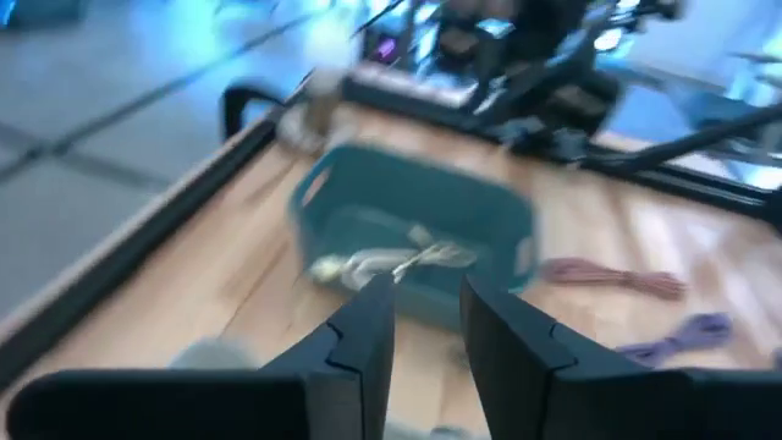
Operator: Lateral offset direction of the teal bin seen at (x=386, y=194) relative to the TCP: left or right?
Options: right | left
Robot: left
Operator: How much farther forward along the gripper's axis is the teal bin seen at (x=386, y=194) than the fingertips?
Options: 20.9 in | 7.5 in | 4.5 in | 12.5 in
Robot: 12.5 in
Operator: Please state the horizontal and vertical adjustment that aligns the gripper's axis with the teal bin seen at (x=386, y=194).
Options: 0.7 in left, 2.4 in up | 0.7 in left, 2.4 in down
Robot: 0.7 in left, 2.4 in down
